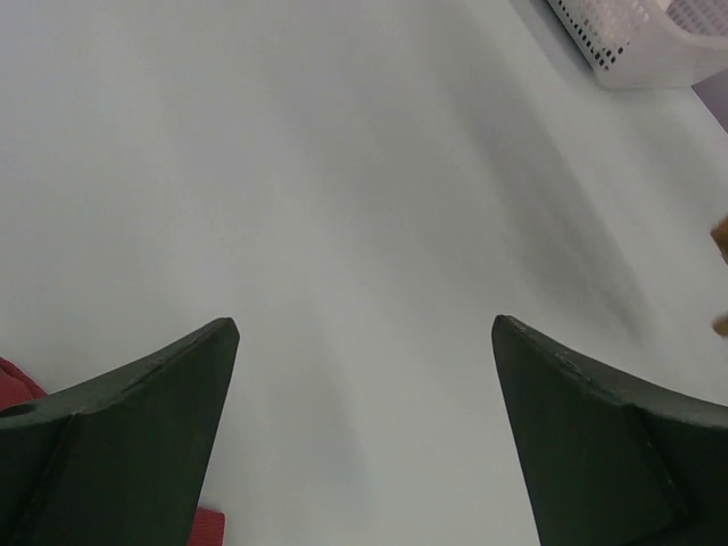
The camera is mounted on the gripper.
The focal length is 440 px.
The lateral move that lines the hand up with the red cloth at pixel column 18, row 389 is 16 cm left.
The estimated depth of the red cloth at pixel column 18, row 389 from the camera is 20 cm.
